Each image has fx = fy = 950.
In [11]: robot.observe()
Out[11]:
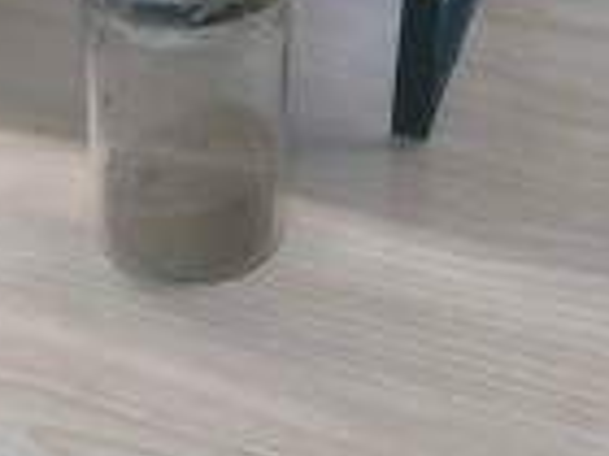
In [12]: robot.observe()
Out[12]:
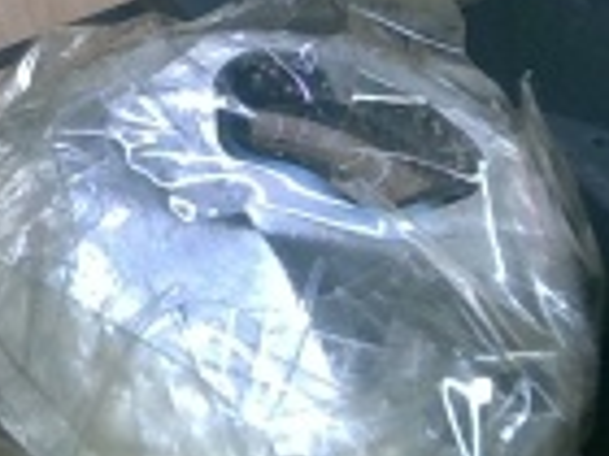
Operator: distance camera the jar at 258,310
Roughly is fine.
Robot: 3 in
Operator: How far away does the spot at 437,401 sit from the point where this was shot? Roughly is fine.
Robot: 3 in
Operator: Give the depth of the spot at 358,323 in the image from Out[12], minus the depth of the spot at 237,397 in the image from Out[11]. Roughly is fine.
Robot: -8 in
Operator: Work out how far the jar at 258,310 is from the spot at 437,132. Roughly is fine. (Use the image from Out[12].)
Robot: 1 in
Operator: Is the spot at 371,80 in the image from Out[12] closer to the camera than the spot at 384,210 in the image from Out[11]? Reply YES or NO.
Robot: YES
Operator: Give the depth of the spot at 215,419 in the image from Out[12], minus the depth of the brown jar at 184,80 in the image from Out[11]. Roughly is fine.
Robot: -8 in
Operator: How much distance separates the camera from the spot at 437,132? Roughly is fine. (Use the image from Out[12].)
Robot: 3 in
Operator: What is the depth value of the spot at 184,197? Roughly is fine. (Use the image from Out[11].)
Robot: 11 in
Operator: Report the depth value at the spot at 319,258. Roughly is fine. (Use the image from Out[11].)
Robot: 13 in
